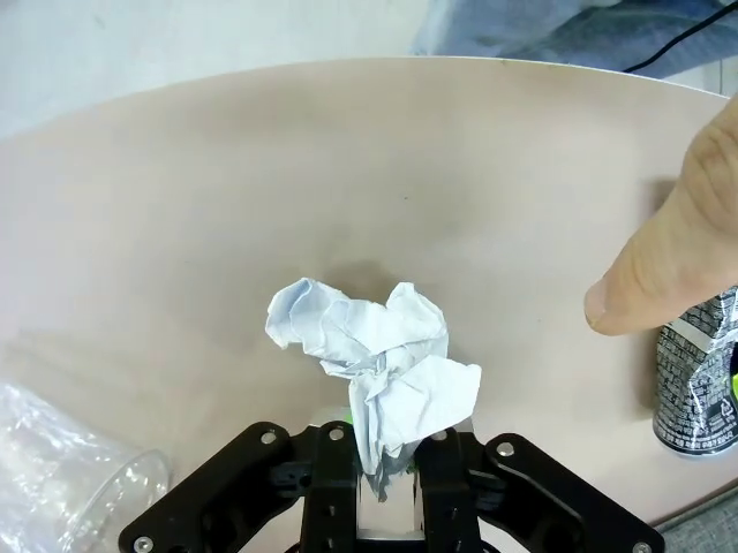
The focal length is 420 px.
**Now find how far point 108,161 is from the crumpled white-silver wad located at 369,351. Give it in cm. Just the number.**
12

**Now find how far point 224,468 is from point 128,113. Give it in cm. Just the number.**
13

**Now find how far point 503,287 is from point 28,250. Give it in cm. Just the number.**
20

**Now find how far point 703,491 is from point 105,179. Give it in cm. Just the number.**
37

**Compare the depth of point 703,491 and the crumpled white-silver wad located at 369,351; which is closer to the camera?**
crumpled white-silver wad located at 369,351

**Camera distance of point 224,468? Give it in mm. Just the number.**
91

